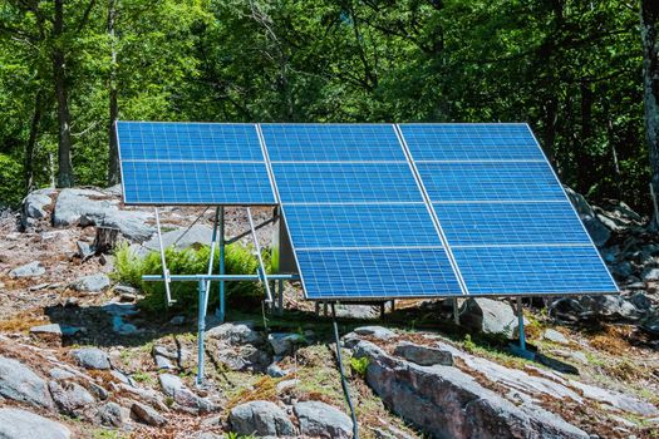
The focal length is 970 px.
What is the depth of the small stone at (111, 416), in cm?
1023.4
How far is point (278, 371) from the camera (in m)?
12.000
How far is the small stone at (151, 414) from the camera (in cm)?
1055.5
